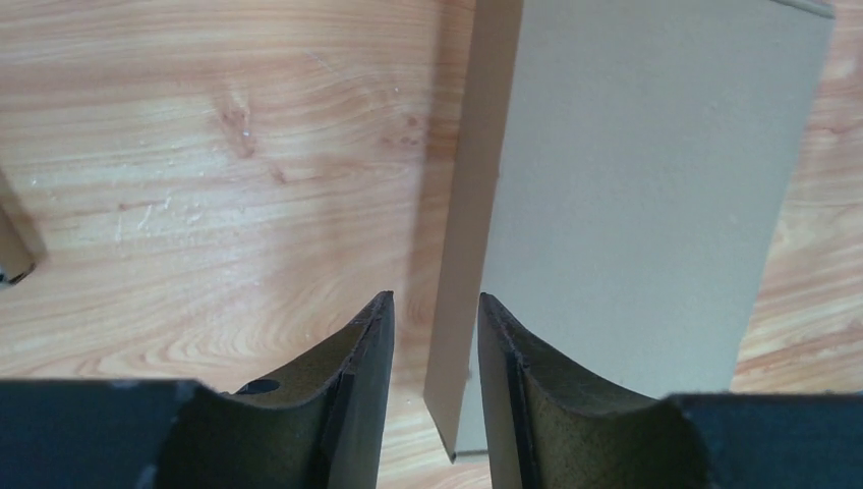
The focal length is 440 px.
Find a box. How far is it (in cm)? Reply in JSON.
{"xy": [639, 99], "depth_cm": 21.3}
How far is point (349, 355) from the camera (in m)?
0.090
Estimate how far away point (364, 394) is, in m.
0.083
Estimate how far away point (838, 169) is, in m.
0.344
